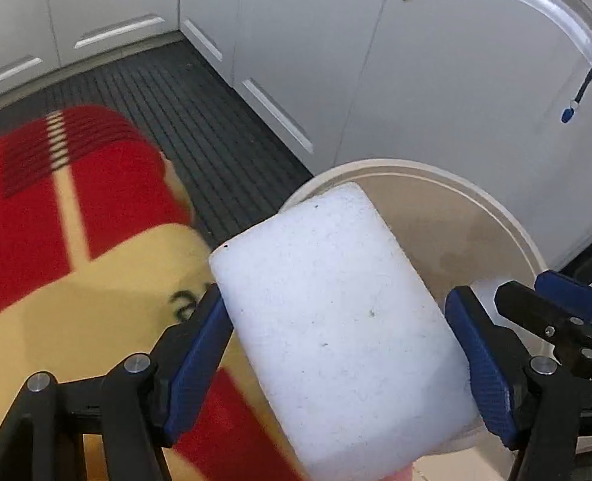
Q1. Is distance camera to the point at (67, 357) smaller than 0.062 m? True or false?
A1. False

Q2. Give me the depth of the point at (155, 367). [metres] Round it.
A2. Roughly 0.08 m

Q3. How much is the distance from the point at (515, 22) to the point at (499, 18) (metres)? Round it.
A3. Roughly 0.02 m

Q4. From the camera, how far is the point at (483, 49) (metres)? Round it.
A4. Roughly 0.37 m

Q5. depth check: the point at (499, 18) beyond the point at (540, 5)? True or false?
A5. True

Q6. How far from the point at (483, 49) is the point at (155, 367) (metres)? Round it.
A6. Roughly 0.47 m

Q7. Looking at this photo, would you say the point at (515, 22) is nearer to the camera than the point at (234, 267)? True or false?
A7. False

